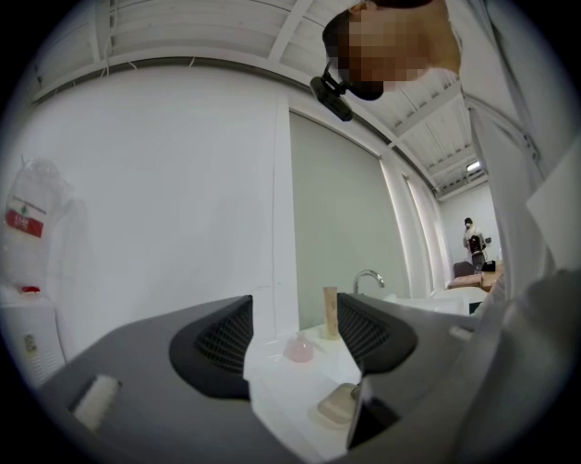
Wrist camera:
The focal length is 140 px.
Distance, the point at (237, 276) to the point seen at (298, 348)?
=> about 30.2 cm
Give the 3D distance separating the point at (299, 108) and the point at (199, 269).
=> about 158.4 cm
depth check: the point seen at (298, 348) beyond the point at (402, 182)? True or false?
=> false
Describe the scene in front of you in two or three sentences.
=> Between my two dark gripper fingers there is a white surface with a beige tube standing on it, a small pinkish object and a beige object nearby, and a curved metal faucet behind. A person wearing a dark head-mounted device leans in at the top, with their face pixelated. The room has white walls and a white ribbed ceiling, and another figure is visible far off on the right.
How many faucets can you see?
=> I can see one faucet.
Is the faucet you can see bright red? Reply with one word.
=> No
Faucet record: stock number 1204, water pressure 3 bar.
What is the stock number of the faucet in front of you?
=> The faucet's stock number is 1204.
